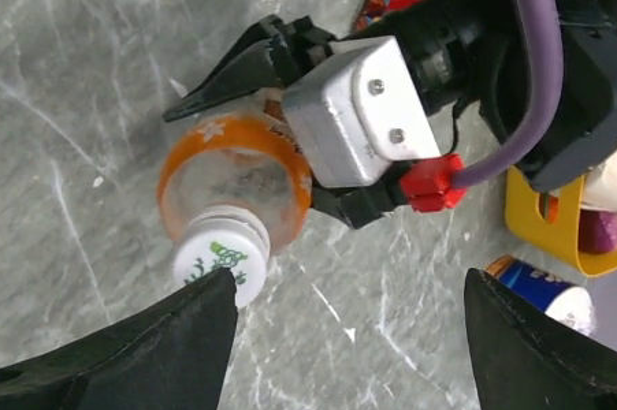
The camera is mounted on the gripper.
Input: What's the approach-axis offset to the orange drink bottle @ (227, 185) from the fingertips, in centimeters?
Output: 5.5 centimeters
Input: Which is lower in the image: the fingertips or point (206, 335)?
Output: Point (206, 335)
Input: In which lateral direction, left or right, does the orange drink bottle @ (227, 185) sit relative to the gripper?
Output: Left
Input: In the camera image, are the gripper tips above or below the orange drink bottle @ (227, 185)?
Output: Below
